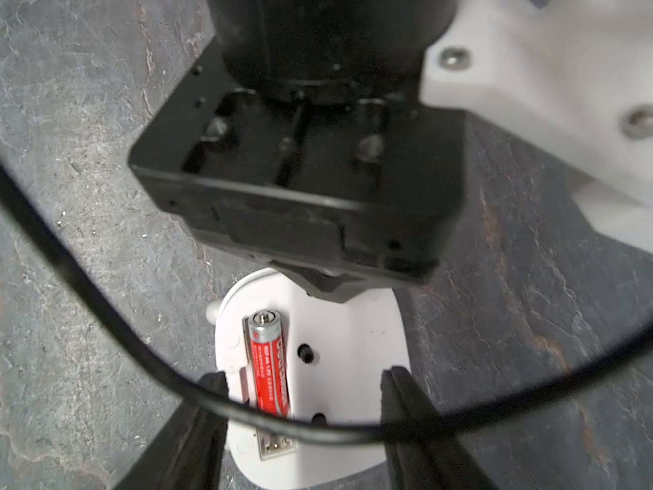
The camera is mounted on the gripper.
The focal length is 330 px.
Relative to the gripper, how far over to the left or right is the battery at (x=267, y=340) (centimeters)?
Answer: left 1.8 cm
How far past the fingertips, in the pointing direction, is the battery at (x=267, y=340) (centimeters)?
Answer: roughly 4.7 cm
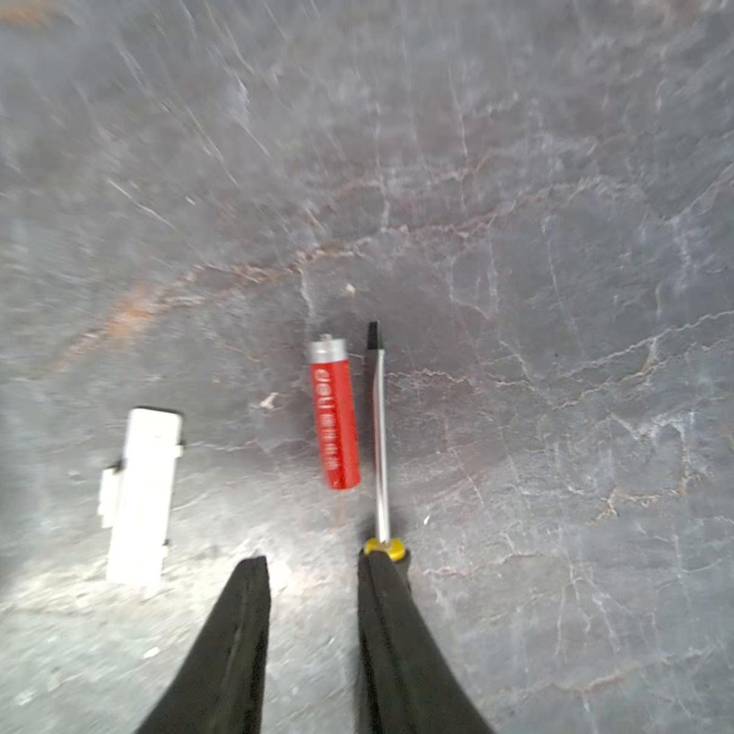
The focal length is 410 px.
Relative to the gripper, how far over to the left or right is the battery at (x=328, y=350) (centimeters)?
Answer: right 0.4 cm
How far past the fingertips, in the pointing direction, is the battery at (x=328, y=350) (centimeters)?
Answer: roughly 6.3 cm
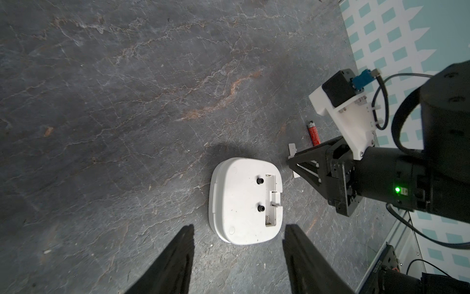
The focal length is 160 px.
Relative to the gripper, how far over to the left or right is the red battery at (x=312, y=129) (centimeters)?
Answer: right 15.1 cm
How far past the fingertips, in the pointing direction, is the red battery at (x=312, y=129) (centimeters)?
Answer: roughly 24.2 cm
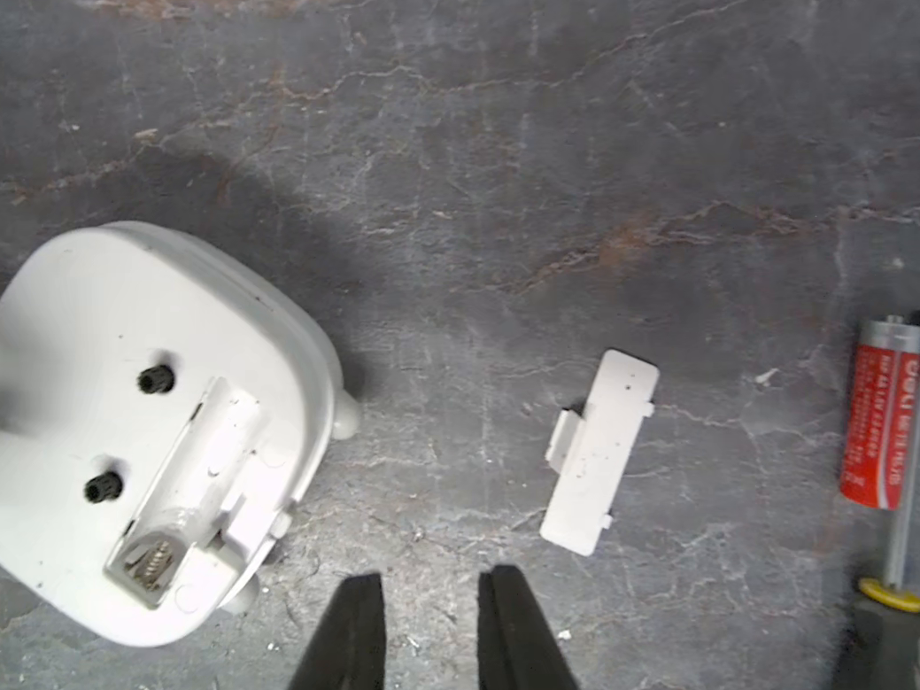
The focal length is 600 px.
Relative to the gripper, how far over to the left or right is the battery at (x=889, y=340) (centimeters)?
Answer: right 12.4 cm
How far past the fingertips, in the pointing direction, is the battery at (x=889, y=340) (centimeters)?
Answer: roughly 7.7 cm
